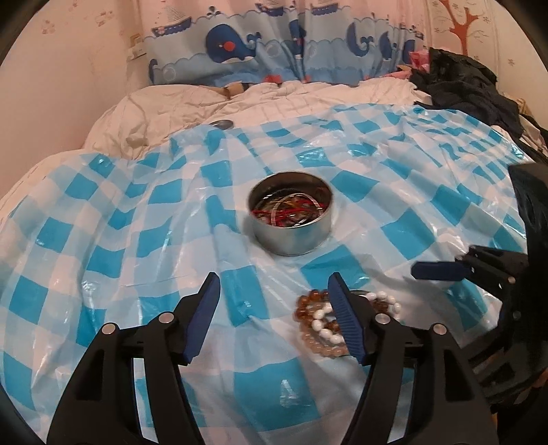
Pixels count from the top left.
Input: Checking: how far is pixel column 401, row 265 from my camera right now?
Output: 0.189m
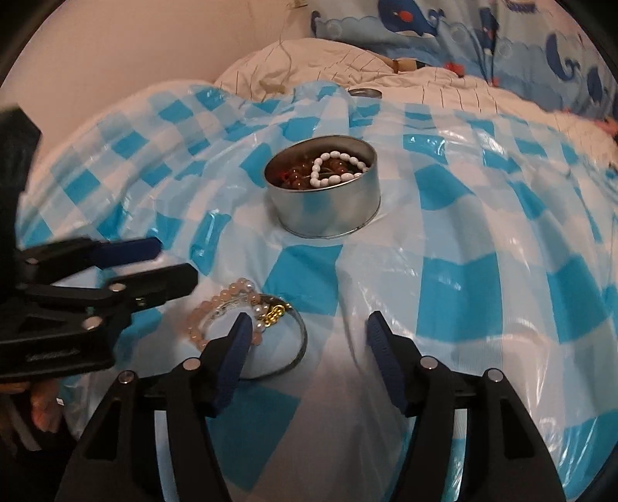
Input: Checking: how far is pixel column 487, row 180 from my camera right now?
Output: 0.189m
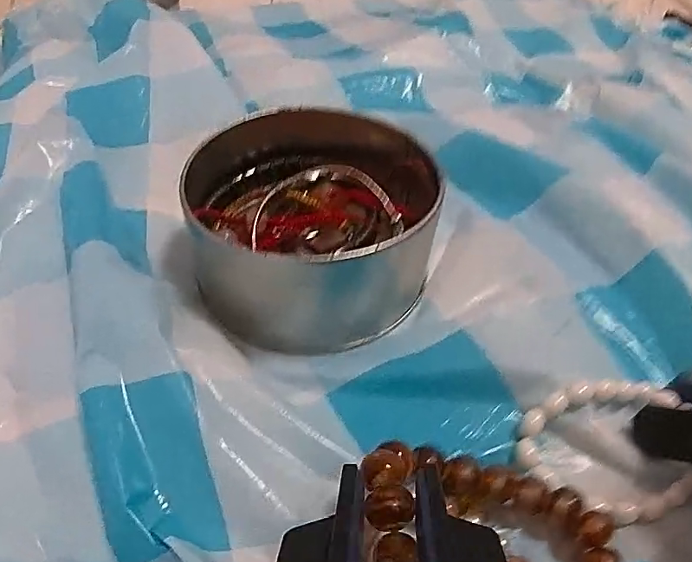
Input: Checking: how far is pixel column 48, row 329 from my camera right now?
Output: 0.171m
